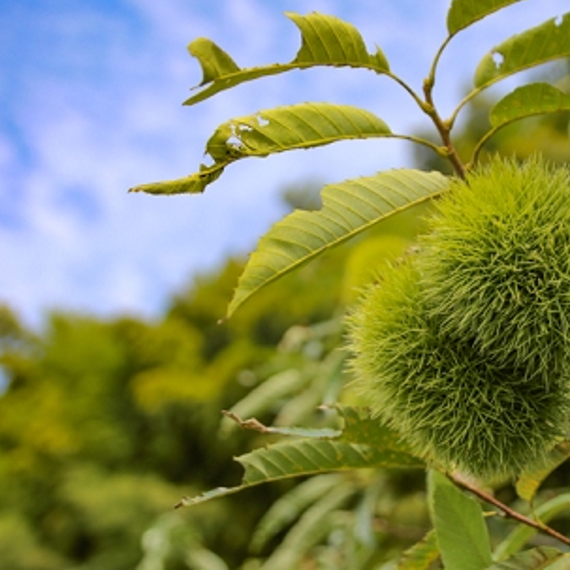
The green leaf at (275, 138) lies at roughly 28.9 cm from the camera.
